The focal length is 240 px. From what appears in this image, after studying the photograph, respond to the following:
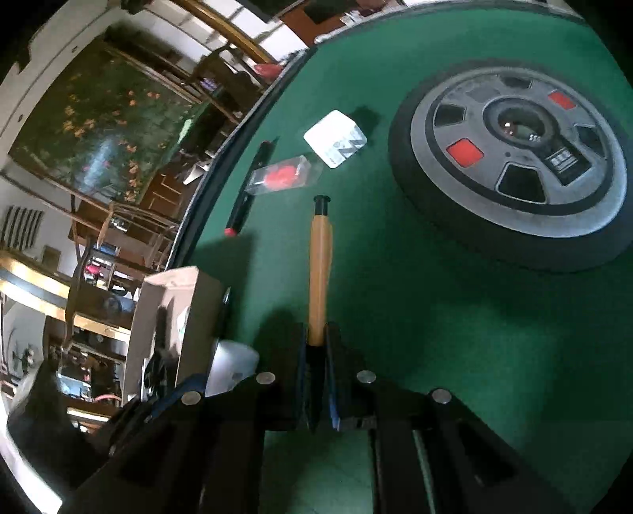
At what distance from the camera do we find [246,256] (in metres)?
0.243

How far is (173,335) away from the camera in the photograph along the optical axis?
272 mm

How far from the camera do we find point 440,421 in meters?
0.056

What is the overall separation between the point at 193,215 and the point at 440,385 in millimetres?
430

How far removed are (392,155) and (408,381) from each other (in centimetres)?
16.3

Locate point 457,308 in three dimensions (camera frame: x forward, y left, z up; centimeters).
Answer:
(11.2, -7.5, -2.3)

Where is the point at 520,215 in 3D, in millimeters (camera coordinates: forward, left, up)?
(100, -117, 29)

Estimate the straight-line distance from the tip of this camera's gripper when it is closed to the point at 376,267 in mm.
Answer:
57

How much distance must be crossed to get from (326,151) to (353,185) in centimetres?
4.3

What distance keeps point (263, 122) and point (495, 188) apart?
1.299ft

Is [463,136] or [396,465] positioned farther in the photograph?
[463,136]

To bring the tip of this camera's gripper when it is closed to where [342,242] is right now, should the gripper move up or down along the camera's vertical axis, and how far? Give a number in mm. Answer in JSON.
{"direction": "up", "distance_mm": 53}

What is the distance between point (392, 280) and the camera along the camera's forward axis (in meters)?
0.141

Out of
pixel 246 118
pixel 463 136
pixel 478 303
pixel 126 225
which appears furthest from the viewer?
pixel 126 225

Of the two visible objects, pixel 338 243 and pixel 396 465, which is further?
pixel 338 243

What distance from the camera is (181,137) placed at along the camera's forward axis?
57.45 inches

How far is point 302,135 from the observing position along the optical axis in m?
0.272

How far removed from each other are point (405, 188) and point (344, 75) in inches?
10.39

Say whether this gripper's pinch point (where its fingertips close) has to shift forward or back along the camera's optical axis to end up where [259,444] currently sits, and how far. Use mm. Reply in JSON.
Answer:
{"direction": "back", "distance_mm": 74}

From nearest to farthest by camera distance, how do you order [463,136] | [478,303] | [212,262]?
[478,303] → [463,136] → [212,262]

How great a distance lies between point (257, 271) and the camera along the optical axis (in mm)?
224

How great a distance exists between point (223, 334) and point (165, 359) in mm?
78

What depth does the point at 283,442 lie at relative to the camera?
141 millimetres

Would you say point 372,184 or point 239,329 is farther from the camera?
point 239,329

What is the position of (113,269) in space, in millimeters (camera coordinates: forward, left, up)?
(2047, 2275, -35)

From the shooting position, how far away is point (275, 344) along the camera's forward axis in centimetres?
17.9

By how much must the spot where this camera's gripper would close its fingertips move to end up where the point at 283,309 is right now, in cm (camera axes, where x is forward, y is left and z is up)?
(5.7, 2.6, 0.3)
